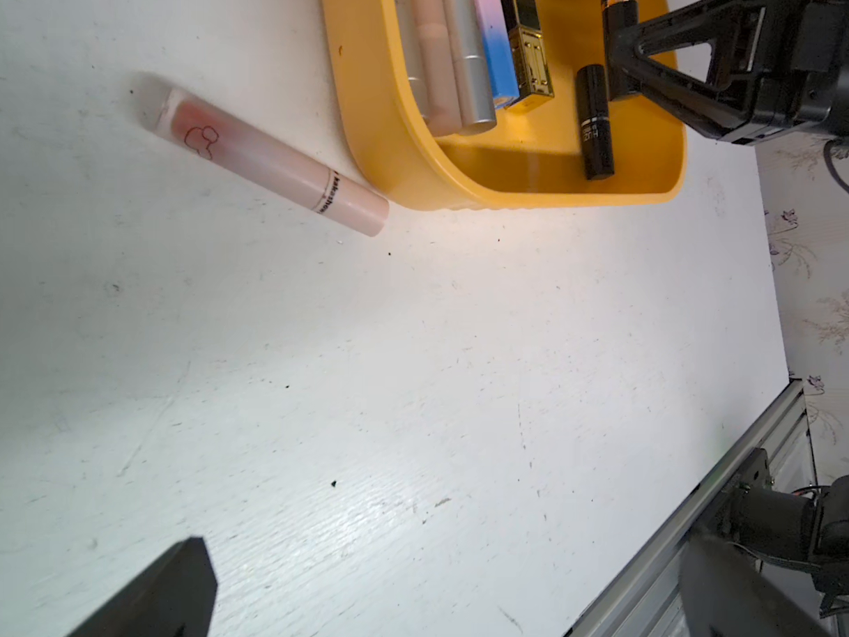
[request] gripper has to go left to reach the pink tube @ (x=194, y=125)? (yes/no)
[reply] Yes
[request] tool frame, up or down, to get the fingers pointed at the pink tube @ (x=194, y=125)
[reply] Shift up.
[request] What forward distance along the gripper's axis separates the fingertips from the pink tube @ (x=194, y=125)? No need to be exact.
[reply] Still 11 cm.
